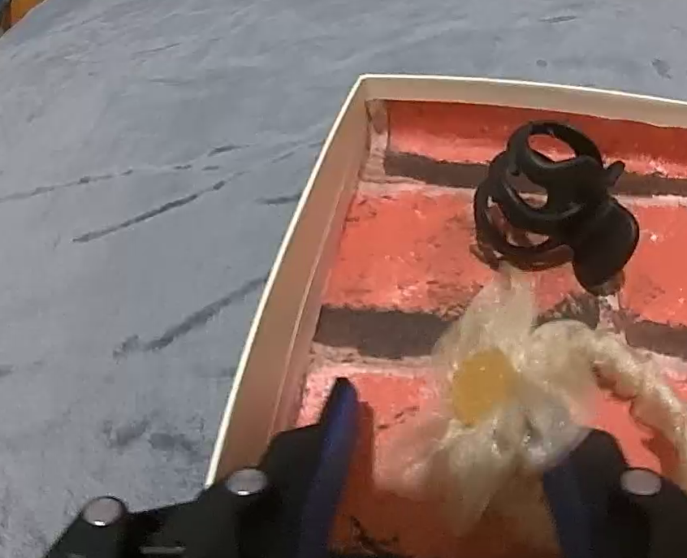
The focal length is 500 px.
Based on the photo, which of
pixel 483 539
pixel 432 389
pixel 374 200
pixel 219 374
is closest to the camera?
pixel 483 539

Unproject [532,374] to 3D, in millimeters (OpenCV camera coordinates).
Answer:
(43, 22, 108)

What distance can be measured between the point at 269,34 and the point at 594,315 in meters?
0.293

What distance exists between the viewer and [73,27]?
18.01 inches

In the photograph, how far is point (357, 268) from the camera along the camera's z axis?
177 mm

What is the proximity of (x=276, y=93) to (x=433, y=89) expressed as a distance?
10.9cm

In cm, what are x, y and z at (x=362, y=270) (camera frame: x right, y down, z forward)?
(0.7, -0.3, 17.6)

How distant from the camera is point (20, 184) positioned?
262 millimetres

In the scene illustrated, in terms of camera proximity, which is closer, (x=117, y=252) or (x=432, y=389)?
(x=432, y=389)

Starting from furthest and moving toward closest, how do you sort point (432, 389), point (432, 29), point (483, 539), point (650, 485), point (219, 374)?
point (432, 29)
point (219, 374)
point (432, 389)
point (483, 539)
point (650, 485)

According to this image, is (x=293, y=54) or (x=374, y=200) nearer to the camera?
(x=374, y=200)

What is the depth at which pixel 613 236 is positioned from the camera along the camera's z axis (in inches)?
5.46

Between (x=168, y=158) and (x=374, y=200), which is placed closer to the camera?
(x=374, y=200)

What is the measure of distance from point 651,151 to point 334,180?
14.0cm

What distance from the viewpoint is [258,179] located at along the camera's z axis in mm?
221

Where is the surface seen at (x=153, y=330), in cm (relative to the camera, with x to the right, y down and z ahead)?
(-7.2, 1.9, 17.7)

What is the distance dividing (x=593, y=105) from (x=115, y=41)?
0.403m

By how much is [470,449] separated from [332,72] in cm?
23.3

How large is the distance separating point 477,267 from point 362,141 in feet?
0.246

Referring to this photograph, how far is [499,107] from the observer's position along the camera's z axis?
0.633ft

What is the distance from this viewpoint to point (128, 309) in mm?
185

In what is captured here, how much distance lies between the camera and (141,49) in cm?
35.7

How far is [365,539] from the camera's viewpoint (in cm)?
11.9
